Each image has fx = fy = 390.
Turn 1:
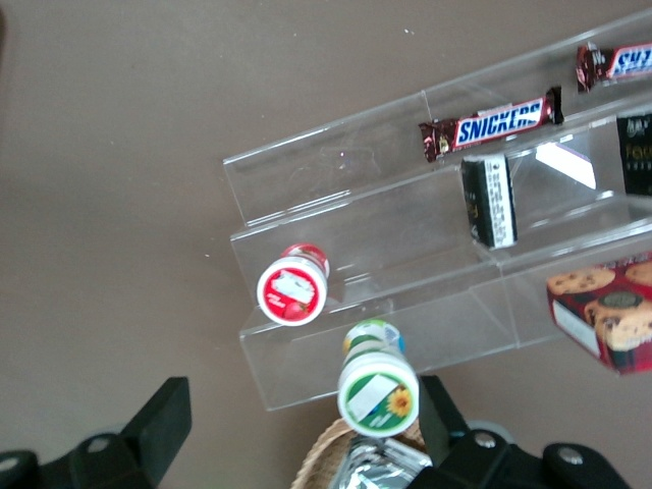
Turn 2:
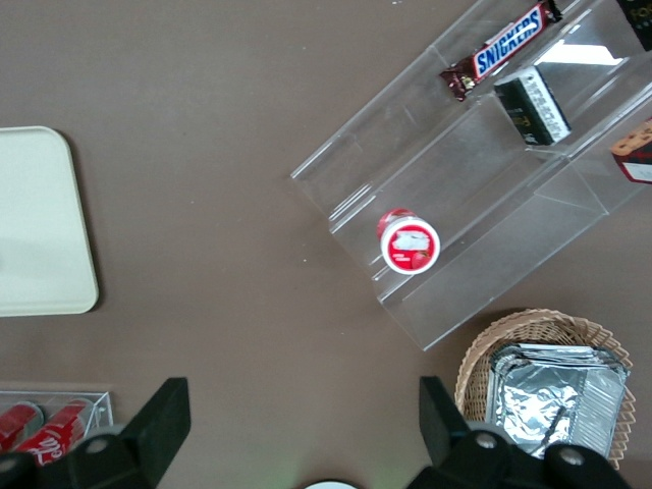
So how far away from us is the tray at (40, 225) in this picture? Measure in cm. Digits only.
55.4

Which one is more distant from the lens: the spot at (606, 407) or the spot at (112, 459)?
spot at (606, 407)

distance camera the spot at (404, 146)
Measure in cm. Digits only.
51.4

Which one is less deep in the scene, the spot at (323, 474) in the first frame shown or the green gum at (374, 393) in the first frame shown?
green gum at (374, 393) in the first frame shown

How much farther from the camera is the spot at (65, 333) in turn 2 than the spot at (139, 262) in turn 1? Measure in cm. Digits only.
9.9

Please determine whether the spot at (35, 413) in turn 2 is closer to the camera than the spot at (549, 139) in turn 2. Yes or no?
no

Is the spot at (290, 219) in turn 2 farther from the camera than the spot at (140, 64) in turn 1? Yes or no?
yes

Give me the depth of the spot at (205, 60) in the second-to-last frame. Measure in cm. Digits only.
44.4

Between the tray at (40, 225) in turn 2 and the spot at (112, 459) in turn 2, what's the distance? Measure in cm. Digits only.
59.4

